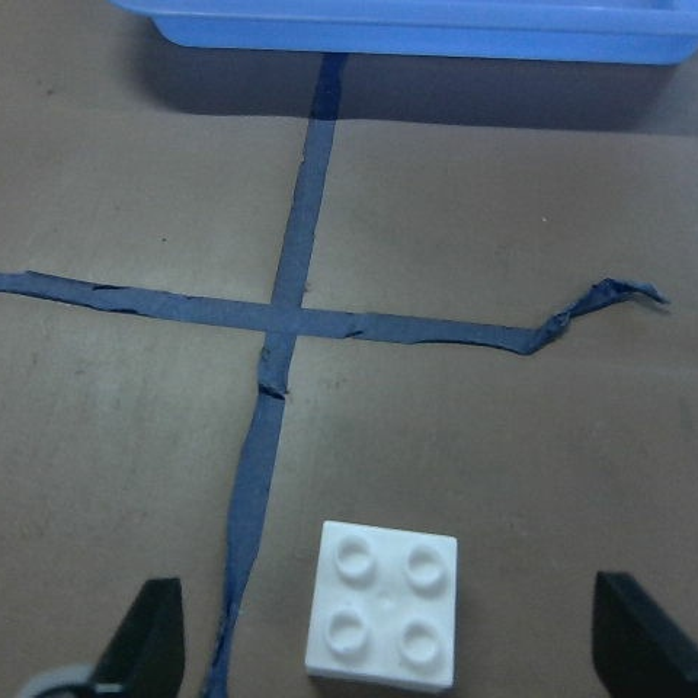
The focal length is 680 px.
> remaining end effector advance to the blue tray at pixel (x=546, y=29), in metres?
Roughly 0.090 metres
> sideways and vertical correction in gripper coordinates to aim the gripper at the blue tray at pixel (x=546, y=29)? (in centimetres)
Right by 6.0 centimetres, then up by 16.0 centimetres
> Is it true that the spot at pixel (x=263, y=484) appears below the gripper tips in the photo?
No
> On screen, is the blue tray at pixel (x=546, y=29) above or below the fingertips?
Above
